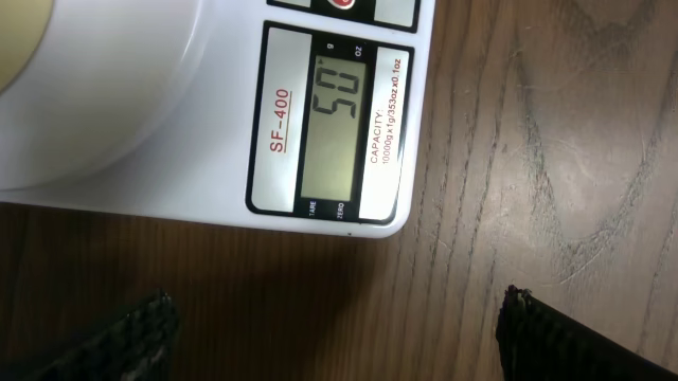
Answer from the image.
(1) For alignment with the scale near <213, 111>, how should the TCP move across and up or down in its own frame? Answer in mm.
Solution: left: 44 millimeters, then up: 44 millimeters
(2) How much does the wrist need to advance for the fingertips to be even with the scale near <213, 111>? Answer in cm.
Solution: around 4.9 centimeters
